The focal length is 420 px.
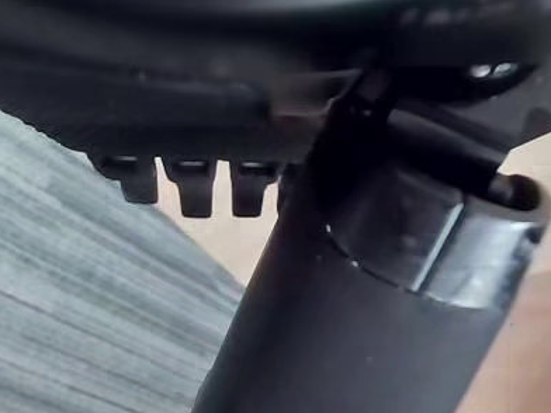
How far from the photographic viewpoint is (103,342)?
0.483 m

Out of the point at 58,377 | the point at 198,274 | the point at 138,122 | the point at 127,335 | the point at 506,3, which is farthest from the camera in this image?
the point at 198,274

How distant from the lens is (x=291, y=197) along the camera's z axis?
5.4 cm

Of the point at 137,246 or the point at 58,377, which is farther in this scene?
the point at 137,246

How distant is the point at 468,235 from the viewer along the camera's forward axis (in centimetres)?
4.6

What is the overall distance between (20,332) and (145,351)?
144 mm

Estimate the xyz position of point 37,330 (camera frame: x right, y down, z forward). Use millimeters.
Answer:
(-268, 138, 446)

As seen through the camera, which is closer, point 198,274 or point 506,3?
point 506,3

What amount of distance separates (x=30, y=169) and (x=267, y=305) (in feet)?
1.799

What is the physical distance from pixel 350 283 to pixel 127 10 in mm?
36

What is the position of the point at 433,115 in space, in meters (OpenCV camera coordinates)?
(0.018, -0.010, 0.053)

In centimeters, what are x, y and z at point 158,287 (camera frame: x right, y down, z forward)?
(-16.0, 10.9, 55.3)

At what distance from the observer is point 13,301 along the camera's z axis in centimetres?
44.3

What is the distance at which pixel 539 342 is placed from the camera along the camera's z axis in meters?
0.438

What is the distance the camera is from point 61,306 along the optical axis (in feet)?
1.541

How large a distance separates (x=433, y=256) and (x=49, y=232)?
1.752ft

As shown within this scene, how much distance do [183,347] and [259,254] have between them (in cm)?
16.9

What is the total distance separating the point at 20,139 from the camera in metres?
0.516

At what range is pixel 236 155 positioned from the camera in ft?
0.275

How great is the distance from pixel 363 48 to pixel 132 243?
0.548m

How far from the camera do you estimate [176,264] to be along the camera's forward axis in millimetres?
583

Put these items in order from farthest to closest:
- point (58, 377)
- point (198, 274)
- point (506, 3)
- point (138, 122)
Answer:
1. point (198, 274)
2. point (58, 377)
3. point (138, 122)
4. point (506, 3)
